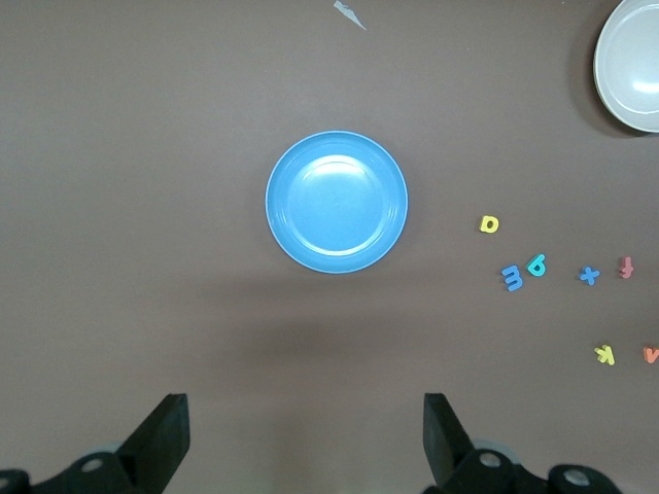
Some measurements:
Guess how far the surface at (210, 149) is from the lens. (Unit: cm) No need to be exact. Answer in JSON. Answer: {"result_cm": 56}
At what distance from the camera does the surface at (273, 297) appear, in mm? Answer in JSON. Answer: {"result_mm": 594}
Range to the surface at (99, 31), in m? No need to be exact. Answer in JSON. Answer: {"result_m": 0.53}
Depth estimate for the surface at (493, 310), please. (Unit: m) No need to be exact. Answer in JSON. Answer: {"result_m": 0.61}
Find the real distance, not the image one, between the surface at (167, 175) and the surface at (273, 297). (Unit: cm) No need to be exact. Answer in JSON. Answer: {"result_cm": 23}
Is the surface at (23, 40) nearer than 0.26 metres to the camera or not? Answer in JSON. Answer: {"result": false}
